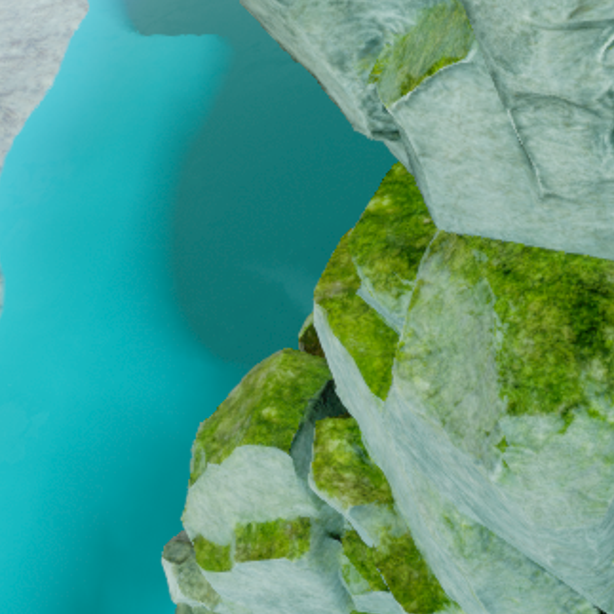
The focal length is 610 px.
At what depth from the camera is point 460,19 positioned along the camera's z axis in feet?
10.3

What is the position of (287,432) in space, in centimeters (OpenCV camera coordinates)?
(-39, 197, 1052)

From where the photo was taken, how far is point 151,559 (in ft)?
77.8

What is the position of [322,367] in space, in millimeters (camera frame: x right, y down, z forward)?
(192, 1025, 11619)

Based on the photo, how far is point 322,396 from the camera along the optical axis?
11125mm

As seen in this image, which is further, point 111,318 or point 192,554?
point 111,318

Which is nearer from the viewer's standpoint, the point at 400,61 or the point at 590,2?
the point at 590,2

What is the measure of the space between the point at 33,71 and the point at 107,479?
3194 centimetres

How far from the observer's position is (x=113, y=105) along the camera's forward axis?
3896 centimetres

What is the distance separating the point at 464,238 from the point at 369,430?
3843 mm

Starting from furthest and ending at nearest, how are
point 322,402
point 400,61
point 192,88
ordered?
1. point 192,88
2. point 322,402
3. point 400,61

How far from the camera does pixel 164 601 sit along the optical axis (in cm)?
2231

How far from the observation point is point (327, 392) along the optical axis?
37.0 feet

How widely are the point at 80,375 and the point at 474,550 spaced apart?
2232cm

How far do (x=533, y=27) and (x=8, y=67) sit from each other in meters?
48.2

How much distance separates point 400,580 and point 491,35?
23.3 ft

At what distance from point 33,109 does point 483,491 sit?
42.7 meters

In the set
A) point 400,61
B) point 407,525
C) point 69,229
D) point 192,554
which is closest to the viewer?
point 400,61

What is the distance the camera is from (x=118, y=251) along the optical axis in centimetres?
3090

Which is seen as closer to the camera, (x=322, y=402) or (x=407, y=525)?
(x=407, y=525)

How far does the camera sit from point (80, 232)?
1260 inches

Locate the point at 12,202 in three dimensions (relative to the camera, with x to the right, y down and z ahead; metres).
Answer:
(-17.99, -6.28, 34.26)

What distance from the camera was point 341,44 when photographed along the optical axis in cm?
371
